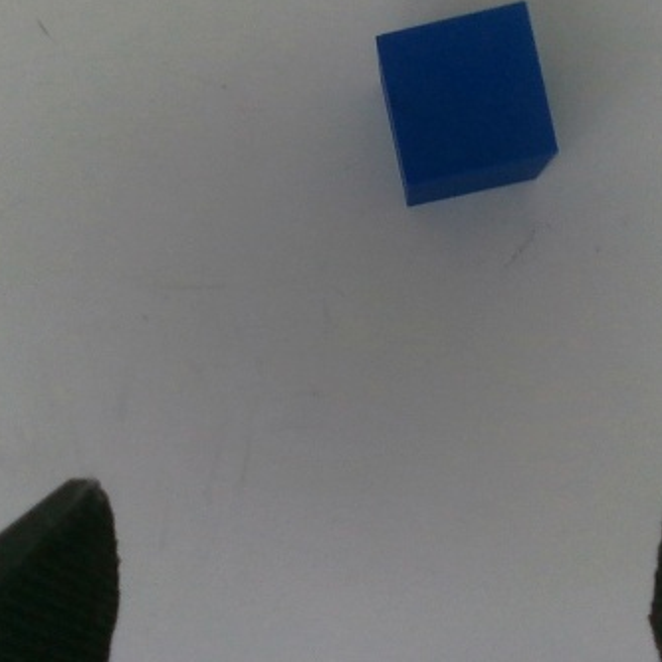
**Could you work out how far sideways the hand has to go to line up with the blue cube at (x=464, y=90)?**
3.3 centimeters to the right.

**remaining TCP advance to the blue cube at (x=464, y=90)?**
19.0 centimeters.

